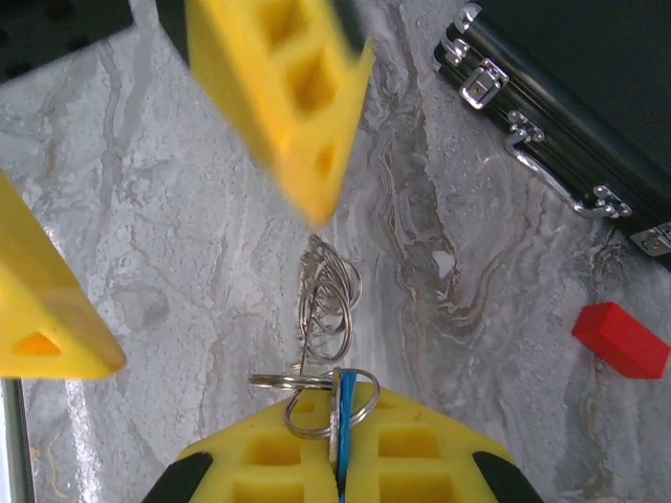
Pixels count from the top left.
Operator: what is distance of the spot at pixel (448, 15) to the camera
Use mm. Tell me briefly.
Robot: Roughly 394 millimetres.
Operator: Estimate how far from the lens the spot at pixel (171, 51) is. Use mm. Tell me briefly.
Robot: Maybe 317 millimetres.
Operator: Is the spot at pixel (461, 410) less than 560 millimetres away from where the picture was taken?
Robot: yep
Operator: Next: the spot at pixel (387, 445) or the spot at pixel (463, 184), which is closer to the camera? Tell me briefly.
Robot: The spot at pixel (387, 445), by the look of it.
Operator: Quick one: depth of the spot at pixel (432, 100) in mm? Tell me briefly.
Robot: It's 362 millimetres away.
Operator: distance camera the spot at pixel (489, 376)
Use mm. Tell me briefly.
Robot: The spot at pixel (489, 376) sits about 306 millimetres away.
